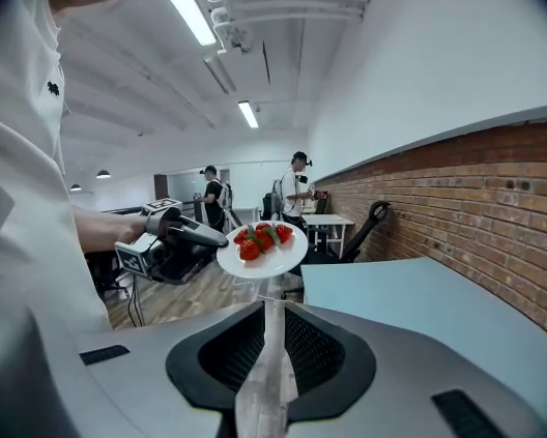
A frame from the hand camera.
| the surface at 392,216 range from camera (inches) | 42.9 |
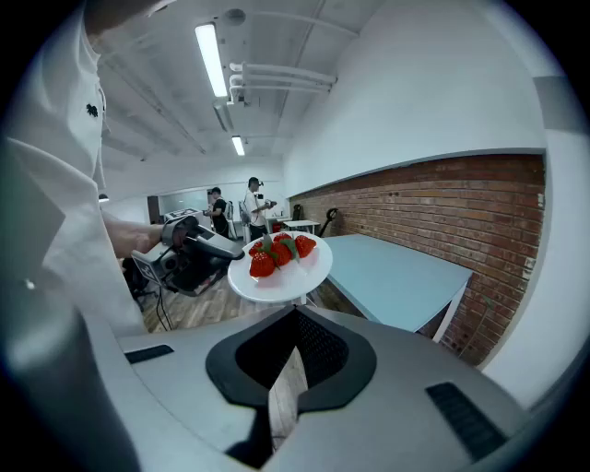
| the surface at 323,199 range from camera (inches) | 95.0 |
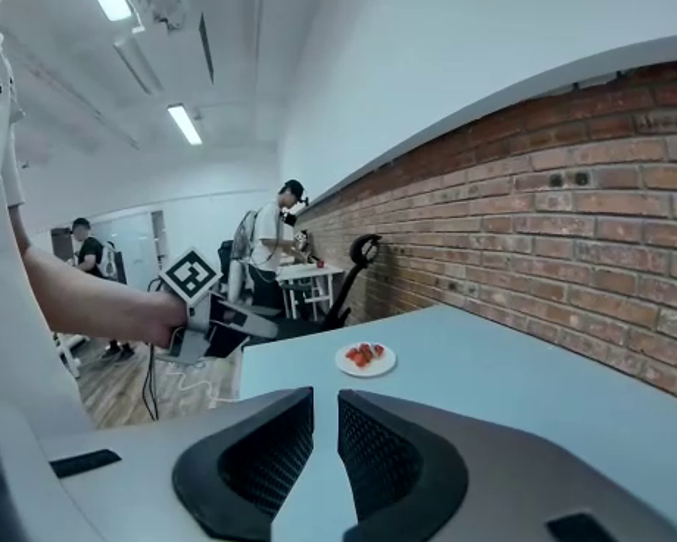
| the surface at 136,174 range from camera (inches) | 124.7 |
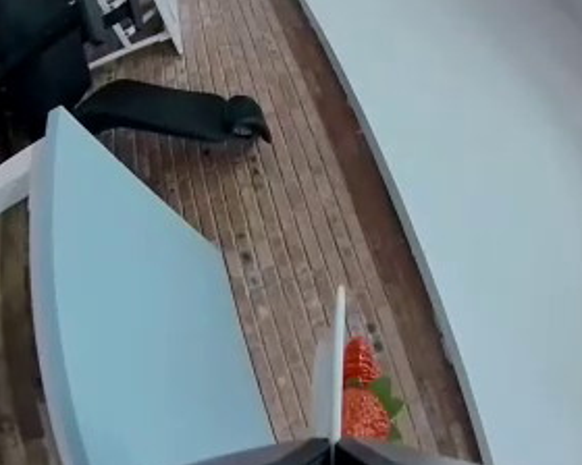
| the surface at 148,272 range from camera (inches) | 22.6 |
